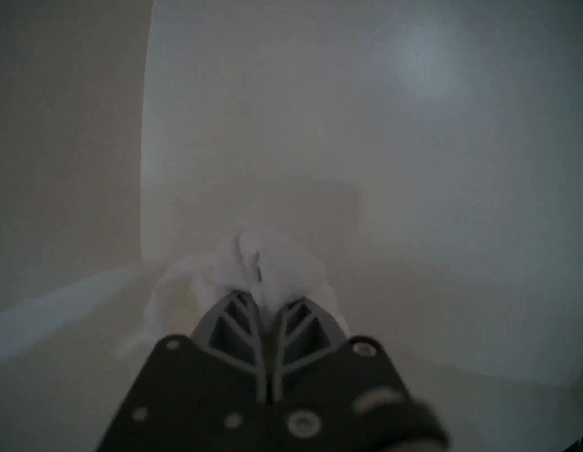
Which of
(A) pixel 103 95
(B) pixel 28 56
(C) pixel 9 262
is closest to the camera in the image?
(B) pixel 28 56

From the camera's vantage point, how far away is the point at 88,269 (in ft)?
1.648

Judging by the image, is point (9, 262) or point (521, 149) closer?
point (521, 149)

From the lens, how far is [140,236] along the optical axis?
60.7 centimetres

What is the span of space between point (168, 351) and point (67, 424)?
30.7 centimetres

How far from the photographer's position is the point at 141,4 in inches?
17.46

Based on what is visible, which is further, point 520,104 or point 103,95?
point 103,95

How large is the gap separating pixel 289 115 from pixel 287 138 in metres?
0.037

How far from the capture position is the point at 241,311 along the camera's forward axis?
0.103 meters

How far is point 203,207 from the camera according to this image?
1.712 ft

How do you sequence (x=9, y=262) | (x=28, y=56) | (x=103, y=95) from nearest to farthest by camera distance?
1. (x=28, y=56)
2. (x=9, y=262)
3. (x=103, y=95)

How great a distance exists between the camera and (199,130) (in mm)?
487

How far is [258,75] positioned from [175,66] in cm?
18.8

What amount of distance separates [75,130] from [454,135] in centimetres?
61.2

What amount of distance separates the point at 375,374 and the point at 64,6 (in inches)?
23.95

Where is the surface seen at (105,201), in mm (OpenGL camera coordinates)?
(-380, 49, -505)

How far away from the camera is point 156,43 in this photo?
47.8 cm

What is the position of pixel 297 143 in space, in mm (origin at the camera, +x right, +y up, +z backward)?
(11, 132, -429)

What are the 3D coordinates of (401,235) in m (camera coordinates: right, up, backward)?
(0.165, -0.014, -0.406)

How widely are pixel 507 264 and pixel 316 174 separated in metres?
0.311

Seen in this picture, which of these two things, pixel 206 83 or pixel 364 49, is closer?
pixel 364 49

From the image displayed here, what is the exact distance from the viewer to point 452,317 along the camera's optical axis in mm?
405

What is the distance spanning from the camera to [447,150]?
359mm
